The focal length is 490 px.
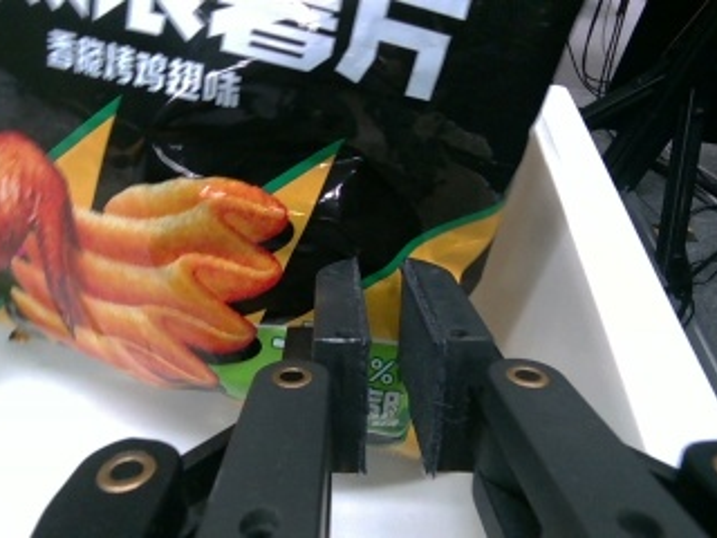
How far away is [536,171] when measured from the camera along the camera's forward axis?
14.1 centimetres

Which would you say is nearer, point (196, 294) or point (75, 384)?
point (196, 294)

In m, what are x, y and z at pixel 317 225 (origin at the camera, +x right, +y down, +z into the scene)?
(-0.008, -0.009, 0.097)

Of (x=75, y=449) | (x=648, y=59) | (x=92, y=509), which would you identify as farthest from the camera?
(x=648, y=59)

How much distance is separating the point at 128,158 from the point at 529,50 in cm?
7.9

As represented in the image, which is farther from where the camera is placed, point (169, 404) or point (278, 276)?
point (169, 404)

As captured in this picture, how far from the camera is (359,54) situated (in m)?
0.094

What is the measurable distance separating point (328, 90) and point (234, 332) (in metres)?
0.057

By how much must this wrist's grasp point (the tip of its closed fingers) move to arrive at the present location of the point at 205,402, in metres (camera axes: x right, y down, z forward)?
(-0.054, 0.037, 0.044)

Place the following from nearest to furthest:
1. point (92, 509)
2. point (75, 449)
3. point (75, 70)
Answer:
point (92, 509) → point (75, 70) → point (75, 449)

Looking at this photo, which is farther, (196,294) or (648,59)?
(648,59)

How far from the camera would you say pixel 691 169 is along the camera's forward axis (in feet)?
3.543

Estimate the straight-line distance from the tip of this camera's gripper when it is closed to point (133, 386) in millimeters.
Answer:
95

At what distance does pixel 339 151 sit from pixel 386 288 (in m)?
0.030

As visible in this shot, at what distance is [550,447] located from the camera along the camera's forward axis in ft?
0.185

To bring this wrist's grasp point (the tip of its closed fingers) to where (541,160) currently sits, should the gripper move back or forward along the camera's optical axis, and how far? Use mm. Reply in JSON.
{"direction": "forward", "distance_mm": 27}

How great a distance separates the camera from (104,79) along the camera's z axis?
0.080m

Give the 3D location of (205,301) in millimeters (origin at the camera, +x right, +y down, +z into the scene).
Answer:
(-35, 7, 108)

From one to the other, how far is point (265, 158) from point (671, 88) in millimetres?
1201

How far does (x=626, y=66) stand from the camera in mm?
1092

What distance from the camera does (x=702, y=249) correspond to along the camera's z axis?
3.938 feet

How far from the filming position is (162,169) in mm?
86

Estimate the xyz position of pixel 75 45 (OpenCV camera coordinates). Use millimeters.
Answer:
(-54, -43, 90)

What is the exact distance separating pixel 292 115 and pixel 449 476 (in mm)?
117

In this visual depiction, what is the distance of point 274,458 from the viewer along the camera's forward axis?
53 mm

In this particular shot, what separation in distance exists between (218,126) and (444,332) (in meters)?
0.061

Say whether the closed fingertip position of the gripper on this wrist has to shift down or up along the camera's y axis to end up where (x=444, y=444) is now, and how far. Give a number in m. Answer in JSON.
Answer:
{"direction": "down", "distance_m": 0.022}
